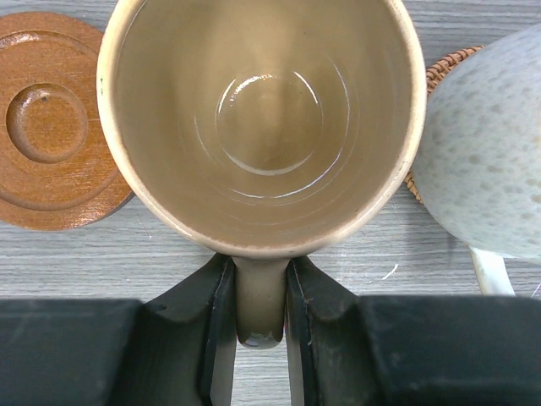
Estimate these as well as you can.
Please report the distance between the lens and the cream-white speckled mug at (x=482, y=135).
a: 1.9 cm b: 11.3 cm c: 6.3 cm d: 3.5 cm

b

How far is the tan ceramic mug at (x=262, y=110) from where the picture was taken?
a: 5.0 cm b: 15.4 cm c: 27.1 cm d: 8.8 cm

b

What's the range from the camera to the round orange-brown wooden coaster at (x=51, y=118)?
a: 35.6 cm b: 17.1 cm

b

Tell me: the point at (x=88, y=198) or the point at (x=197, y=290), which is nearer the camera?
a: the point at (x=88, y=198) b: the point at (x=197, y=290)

b

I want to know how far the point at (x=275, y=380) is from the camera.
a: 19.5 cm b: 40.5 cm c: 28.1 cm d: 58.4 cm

a

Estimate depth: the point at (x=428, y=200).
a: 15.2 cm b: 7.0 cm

a

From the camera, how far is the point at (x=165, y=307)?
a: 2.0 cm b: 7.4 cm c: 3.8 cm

b

